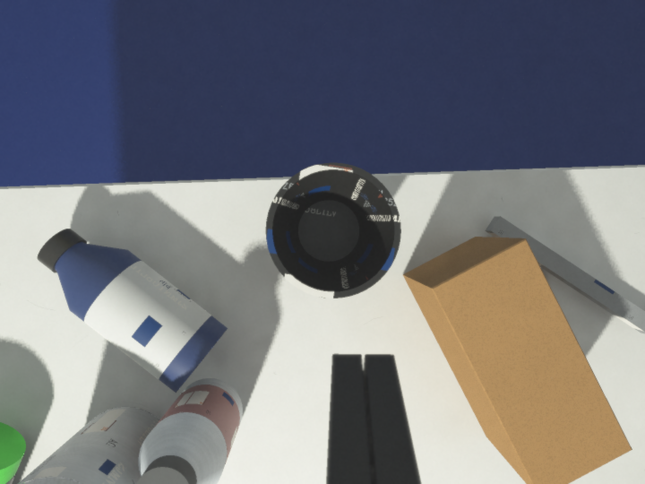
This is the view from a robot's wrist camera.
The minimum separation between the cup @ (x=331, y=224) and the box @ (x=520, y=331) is 26 millimeters.
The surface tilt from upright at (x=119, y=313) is 89 deg.
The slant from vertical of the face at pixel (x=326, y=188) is 12 deg.
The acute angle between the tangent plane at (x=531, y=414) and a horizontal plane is 0 deg.
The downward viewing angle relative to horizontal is 88 deg.
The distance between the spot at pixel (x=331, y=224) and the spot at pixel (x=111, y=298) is 163 millimeters.
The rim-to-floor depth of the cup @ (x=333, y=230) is 73 millimeters.
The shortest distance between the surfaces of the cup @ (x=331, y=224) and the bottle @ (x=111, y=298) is 67 millimeters.
